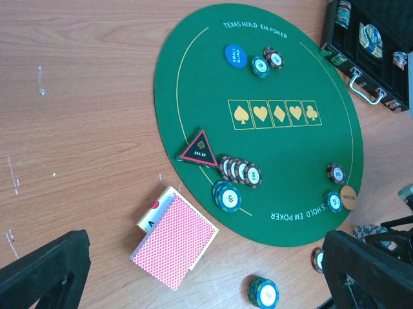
estimated width of the red-backed card deck at (175, 242): 0.072 m
estimated depth of the red-backed card deck at (175, 242): 0.306 m
